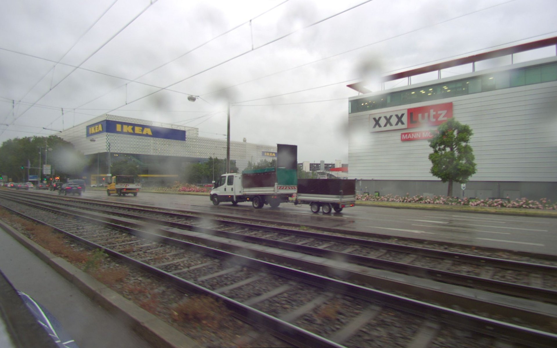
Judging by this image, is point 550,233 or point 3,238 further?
point 550,233

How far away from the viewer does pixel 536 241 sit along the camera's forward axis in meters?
7.43

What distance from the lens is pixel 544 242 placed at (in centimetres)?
741

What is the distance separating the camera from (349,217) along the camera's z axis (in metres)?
12.6

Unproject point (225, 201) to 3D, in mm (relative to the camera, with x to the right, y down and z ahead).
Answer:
(-3344, 1866, 19824)

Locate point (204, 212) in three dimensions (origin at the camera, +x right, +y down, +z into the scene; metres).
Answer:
(-3.34, 1.85, 13.85)

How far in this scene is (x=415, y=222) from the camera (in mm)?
11032

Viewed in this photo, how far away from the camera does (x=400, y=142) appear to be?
6729cm

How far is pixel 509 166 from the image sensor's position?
177 ft

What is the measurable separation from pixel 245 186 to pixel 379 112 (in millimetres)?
61139

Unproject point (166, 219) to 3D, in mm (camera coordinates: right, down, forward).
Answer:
(-4569, 1923, 12300)

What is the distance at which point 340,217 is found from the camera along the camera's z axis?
12800 mm

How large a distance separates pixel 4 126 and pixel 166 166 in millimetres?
40499

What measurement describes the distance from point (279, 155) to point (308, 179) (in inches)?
557

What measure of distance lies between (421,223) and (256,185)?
958 centimetres

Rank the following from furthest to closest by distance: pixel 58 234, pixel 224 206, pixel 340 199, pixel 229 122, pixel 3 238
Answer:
pixel 229 122 > pixel 224 206 > pixel 340 199 > pixel 58 234 > pixel 3 238

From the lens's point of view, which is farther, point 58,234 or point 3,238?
point 58,234

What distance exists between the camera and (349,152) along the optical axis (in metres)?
76.3

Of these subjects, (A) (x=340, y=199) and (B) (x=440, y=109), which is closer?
(A) (x=340, y=199)

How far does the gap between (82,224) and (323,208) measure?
1058cm

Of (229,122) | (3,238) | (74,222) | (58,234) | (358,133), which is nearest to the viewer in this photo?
(3,238)

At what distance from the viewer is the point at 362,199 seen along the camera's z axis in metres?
15.0

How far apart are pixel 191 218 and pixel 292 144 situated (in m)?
19.5
